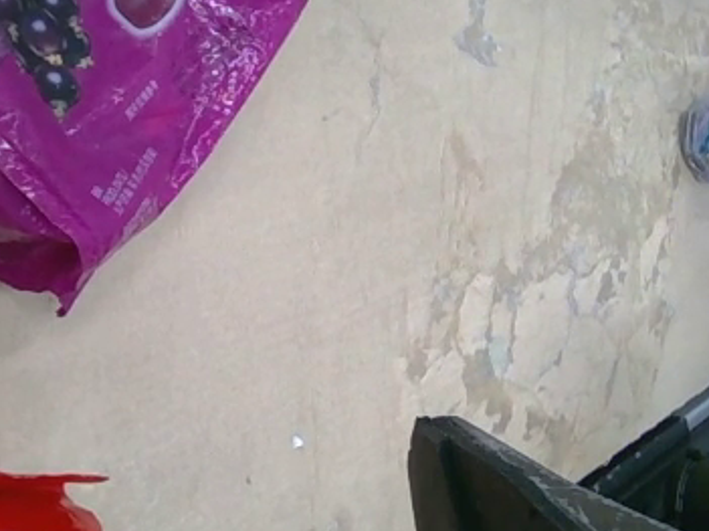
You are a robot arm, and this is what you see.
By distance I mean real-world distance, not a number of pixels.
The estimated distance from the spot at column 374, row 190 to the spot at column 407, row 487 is 14 cm.
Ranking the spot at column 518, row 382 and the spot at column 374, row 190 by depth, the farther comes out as the spot at column 518, row 382.
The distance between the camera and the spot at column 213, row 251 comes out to 34 cm.
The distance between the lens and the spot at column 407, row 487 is 41 cm.
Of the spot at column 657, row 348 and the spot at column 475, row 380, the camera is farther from the spot at column 657, row 348.
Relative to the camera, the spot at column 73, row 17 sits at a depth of 25 cm.
